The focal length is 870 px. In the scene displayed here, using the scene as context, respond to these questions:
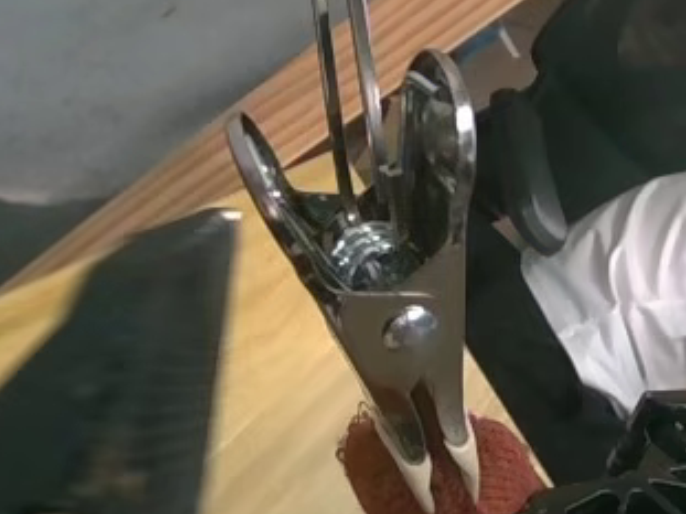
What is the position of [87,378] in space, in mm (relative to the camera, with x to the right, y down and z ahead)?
(-20, 9, 71)

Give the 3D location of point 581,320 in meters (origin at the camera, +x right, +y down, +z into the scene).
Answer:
(0.266, 0.071, 0.966)

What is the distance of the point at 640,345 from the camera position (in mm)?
959

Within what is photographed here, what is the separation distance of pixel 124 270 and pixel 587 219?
37.03 inches

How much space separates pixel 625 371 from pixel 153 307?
0.948m

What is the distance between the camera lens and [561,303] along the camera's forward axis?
97.2 cm

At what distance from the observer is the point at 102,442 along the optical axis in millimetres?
65

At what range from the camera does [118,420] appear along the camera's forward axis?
0.068 m

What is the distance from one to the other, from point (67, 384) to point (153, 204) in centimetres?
50.3

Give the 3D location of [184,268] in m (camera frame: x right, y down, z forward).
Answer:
(-0.015, 0.001, 0.085)

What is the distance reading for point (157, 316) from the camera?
0.259 feet

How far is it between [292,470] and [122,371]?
34.2cm

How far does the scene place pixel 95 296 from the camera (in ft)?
0.266

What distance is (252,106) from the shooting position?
52.1 centimetres

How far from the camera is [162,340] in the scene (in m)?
0.077

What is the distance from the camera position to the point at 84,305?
81 mm
